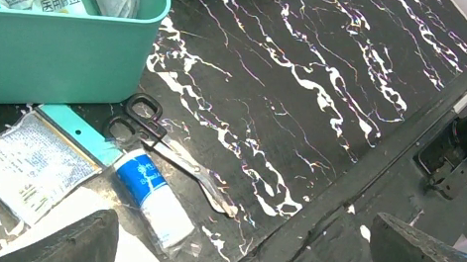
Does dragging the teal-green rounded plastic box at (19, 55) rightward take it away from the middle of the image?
no

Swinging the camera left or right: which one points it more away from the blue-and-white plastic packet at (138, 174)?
right

